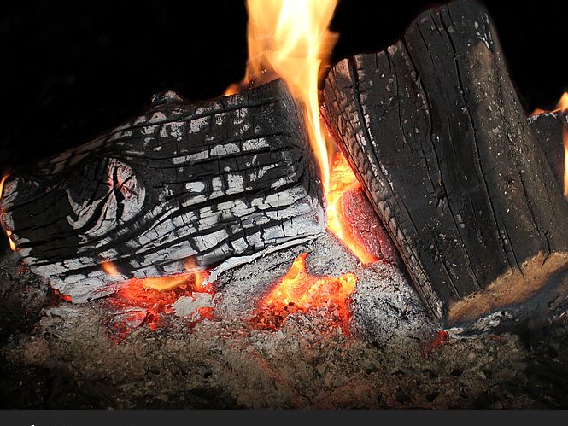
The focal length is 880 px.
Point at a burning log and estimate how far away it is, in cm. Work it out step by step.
Location: (457, 170)
Edge pixels: (395, 44), (529, 311)
Size in pixels = √((529 − 395)² + (311 − 44)²) = 299 px
True size ≈ 28.0 cm
Distance = focal length × true size / size in pixels = 880 × 28.0 / 299 = 82.4 cm
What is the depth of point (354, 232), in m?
0.91
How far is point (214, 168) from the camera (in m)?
0.81
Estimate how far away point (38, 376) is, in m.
0.85
